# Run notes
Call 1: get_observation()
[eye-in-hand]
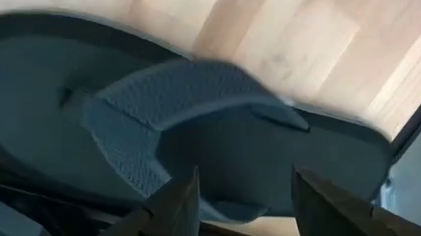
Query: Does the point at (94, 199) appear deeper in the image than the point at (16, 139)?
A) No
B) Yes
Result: B
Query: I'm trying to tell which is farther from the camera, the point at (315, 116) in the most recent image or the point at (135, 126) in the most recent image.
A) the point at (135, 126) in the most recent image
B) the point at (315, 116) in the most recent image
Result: B
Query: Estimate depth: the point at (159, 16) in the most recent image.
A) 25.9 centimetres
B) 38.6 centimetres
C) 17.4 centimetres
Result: C
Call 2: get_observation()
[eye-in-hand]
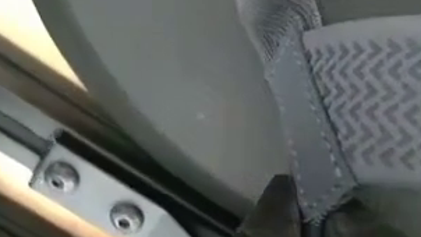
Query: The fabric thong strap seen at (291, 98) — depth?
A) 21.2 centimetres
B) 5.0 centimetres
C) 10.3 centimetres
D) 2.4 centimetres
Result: C
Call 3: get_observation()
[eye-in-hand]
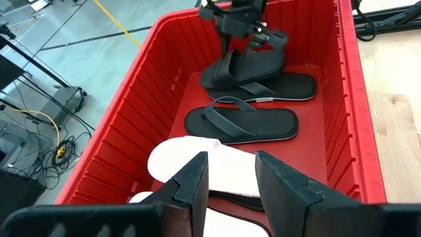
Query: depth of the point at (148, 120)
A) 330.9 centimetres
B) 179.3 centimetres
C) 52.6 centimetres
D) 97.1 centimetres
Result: C
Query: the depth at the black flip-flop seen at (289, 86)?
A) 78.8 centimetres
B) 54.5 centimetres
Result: B
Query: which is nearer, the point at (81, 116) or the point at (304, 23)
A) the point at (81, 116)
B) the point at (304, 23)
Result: B
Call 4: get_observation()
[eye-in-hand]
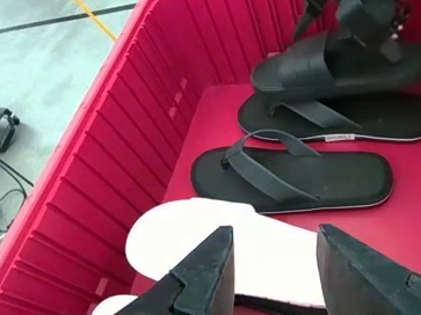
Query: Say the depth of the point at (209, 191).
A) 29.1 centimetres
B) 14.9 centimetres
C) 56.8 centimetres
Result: C
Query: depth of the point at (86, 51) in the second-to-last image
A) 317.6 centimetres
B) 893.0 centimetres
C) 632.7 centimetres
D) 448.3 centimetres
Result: A
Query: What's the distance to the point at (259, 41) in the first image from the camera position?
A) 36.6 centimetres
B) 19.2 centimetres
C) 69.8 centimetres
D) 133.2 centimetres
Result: B
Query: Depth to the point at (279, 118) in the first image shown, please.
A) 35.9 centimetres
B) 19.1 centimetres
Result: B
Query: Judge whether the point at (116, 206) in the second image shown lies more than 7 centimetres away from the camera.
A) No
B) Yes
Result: B
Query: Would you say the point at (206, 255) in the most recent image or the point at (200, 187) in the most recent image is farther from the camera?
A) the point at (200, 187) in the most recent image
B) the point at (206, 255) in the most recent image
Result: A
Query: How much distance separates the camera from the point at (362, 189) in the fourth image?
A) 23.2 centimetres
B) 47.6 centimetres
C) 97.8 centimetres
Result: B
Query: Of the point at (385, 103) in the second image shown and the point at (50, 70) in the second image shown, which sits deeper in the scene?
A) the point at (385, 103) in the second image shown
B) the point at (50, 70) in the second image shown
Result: B
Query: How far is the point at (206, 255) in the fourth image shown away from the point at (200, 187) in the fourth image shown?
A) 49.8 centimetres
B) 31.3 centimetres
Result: A
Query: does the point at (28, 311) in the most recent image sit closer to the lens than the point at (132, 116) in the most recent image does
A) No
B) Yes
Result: B
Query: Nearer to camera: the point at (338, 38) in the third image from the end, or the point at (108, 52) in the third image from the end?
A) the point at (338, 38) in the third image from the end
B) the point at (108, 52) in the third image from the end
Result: A
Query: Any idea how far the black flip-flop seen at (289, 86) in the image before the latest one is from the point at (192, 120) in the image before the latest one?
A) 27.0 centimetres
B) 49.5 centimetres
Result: A
